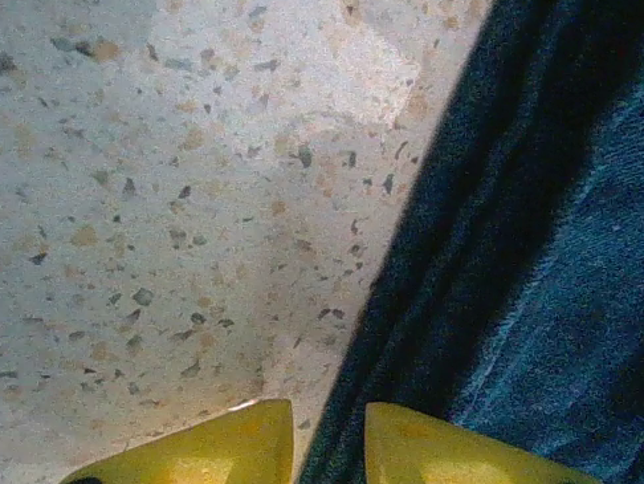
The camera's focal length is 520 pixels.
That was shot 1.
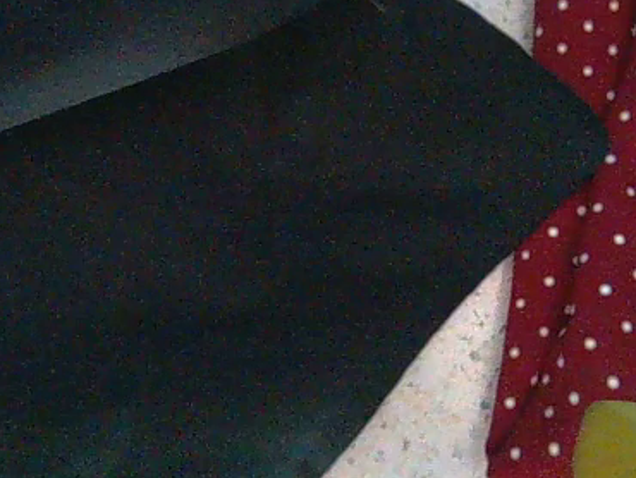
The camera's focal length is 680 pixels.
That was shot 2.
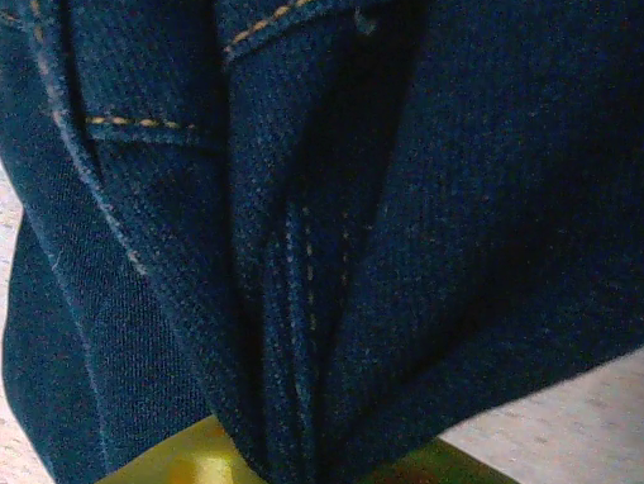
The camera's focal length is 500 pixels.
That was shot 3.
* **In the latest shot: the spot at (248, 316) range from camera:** 2.7 inches
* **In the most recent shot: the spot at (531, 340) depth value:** 2.5 inches
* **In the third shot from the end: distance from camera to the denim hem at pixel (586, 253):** 4.3 inches
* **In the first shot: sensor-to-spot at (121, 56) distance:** 2.4 inches
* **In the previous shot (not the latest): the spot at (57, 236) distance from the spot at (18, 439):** 3.2 inches
